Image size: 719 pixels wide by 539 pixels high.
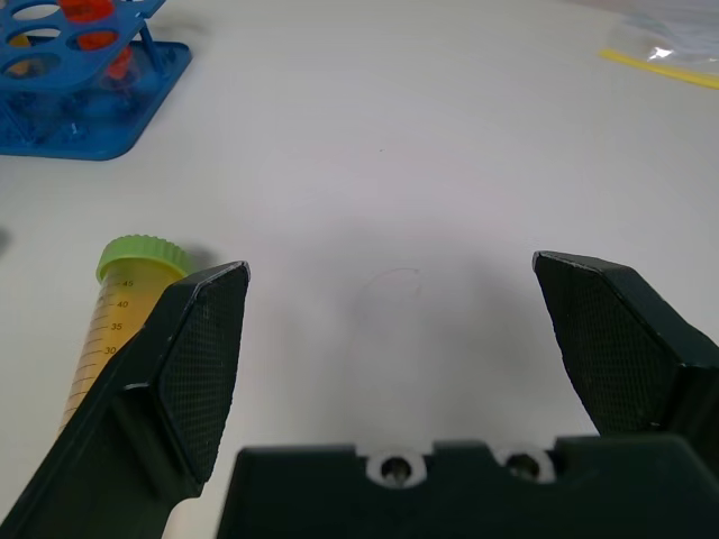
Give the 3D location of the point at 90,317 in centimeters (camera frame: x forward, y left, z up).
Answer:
(18.2, 10.9, -2.0)

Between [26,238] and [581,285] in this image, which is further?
[26,238]

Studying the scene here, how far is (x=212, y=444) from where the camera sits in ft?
0.25

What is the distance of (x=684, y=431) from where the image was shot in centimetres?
6.2

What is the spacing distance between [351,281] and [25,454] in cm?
12.9

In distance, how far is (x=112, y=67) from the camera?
258 millimetres

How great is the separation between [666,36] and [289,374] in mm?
345

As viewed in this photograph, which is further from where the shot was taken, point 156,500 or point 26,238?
point 26,238

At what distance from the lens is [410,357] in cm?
16.4

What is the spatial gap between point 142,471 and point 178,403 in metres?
0.01

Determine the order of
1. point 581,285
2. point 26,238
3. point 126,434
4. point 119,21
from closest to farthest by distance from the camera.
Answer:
point 126,434, point 581,285, point 26,238, point 119,21

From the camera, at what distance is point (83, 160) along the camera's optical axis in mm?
241

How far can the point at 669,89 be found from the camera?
0.887 ft

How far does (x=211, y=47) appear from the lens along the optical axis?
0.31 meters

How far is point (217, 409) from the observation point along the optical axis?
0.08 m

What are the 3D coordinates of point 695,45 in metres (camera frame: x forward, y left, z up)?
(0.298, -0.231, 0.151)

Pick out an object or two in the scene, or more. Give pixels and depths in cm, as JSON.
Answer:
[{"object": "yellow-orange tube", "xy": [111, 326], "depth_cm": 15.9}]
